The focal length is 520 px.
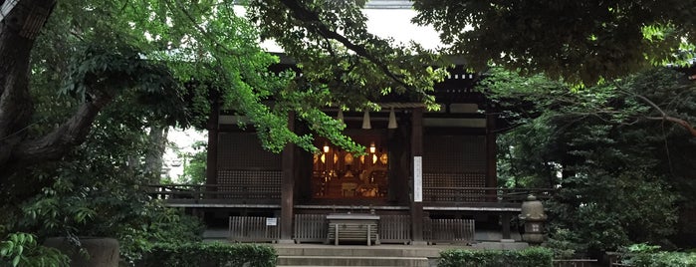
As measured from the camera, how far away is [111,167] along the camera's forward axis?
575 cm

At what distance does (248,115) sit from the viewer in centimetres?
841

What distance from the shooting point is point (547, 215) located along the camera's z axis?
12828mm

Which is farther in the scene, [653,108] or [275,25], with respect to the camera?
[653,108]

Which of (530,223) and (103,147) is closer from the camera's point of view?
(103,147)

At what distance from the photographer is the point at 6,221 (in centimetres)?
520

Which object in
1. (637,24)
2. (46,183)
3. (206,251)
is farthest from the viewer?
(206,251)

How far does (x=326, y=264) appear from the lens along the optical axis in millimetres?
10836

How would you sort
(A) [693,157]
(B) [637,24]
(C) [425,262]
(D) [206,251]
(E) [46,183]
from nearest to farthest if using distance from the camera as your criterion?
(B) [637,24], (E) [46,183], (D) [206,251], (C) [425,262], (A) [693,157]

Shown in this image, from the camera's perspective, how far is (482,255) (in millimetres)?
8969

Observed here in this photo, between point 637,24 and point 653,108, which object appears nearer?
point 637,24

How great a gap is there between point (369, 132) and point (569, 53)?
1272 cm

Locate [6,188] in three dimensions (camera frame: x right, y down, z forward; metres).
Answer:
(-3.41, 0.55, 5.20)

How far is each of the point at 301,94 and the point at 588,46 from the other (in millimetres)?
4295

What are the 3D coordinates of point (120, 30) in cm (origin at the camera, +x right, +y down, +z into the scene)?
(-331, -150, 758)

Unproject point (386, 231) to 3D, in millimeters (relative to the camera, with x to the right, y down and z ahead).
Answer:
(955, 2413, 12805)

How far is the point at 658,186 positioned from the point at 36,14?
12.3 meters

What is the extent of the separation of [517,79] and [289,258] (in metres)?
6.30

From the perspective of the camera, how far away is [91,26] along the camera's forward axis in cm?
721

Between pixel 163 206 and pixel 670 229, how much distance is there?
10.8 m

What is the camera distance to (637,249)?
10.4 metres

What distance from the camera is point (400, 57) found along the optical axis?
589 centimetres

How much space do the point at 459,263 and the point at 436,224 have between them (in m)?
4.04
